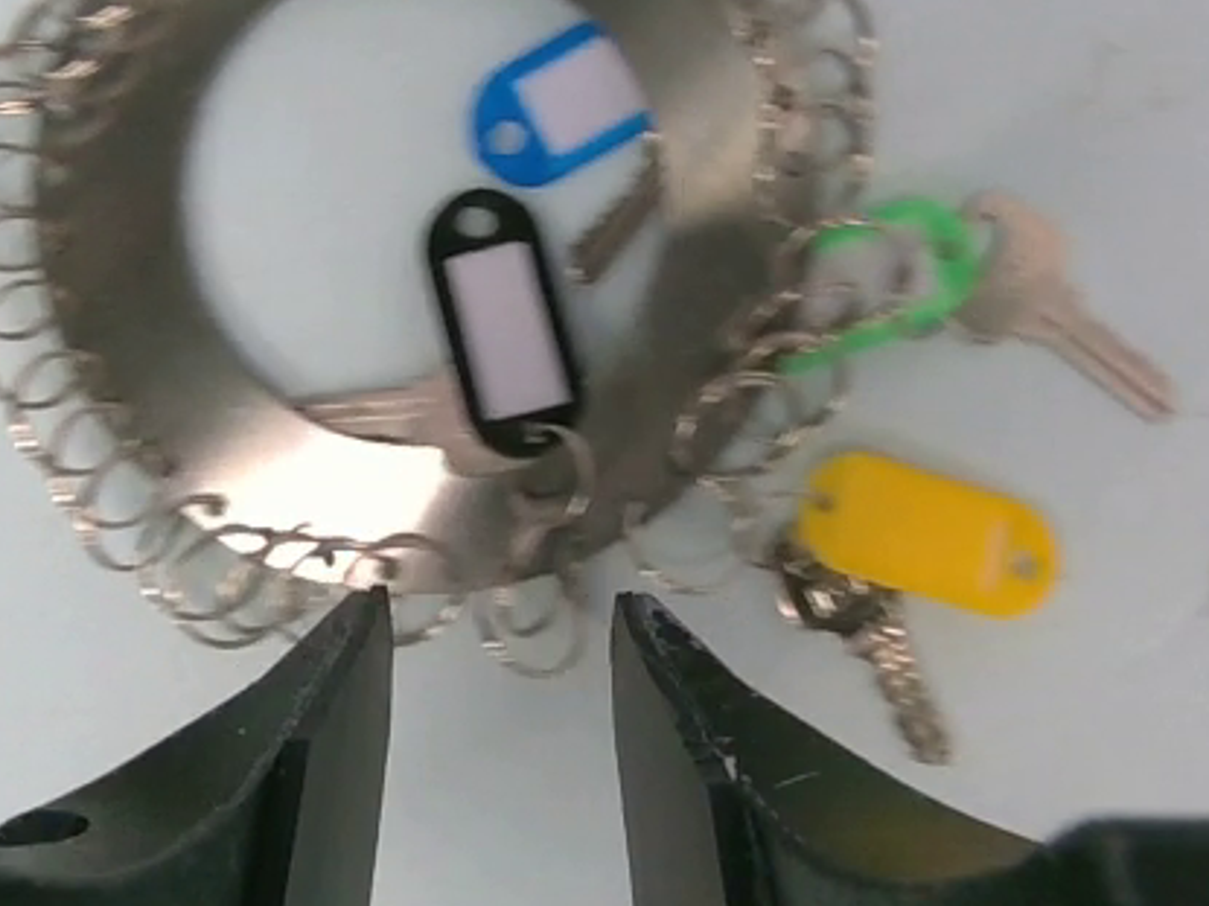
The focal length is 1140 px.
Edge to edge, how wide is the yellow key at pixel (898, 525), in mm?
21

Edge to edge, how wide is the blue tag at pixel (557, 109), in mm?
22

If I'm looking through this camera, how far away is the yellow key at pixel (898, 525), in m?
0.204

